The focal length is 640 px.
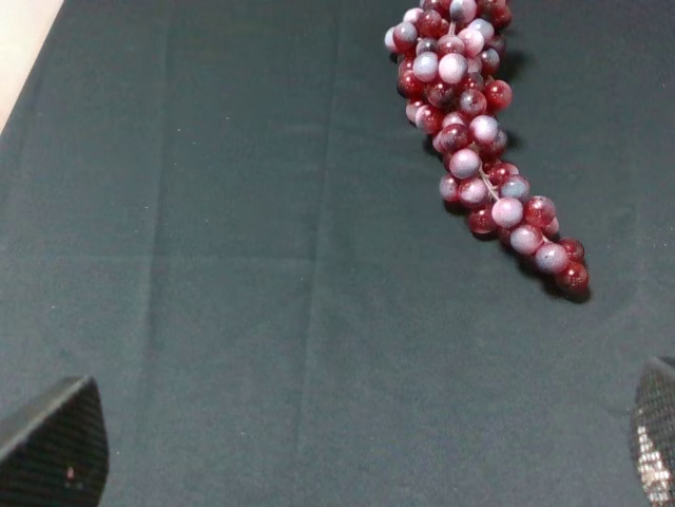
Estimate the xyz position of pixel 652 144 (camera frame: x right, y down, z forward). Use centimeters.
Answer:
(22.7, -7.6, 46.5)

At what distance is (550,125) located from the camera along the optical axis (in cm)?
47.5

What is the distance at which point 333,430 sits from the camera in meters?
0.357

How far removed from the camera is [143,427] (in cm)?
35.5

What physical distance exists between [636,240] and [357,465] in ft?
0.766

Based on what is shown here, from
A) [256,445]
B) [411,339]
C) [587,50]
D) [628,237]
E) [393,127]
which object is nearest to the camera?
[256,445]

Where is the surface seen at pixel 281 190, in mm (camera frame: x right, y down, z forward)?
(-38, -41, 441)

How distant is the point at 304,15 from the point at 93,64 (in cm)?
17.3

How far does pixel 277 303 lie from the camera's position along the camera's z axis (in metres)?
0.396

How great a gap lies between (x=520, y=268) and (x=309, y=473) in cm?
18.2

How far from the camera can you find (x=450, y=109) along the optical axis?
43.0 cm

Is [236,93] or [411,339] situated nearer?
[411,339]

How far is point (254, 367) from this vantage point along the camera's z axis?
37.5 centimetres

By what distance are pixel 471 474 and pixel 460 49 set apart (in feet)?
0.877

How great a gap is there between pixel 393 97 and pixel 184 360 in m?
0.250

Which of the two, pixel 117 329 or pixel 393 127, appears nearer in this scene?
pixel 117 329

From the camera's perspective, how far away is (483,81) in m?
0.437

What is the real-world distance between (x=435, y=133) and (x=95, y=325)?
9.94 inches

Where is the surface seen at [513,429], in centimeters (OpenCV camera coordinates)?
(9.8, 9.9, 35.7)

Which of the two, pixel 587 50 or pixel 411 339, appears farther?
pixel 587 50

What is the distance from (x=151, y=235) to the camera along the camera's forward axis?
420 mm

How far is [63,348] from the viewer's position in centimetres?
37.8

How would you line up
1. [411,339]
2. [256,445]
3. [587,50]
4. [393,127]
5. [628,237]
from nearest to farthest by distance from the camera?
[256,445] < [411,339] < [628,237] < [393,127] < [587,50]
